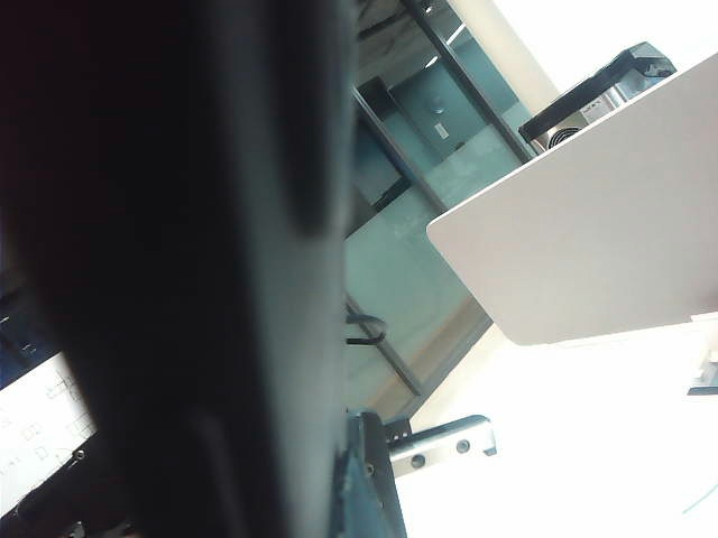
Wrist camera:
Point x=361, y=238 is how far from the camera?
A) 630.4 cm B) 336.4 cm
B
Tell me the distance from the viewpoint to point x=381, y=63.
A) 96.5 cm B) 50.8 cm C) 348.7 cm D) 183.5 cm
C
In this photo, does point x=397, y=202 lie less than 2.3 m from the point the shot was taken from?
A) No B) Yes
A
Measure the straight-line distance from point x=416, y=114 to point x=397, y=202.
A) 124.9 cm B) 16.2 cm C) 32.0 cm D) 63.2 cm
D
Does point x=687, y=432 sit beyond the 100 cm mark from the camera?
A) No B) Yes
A
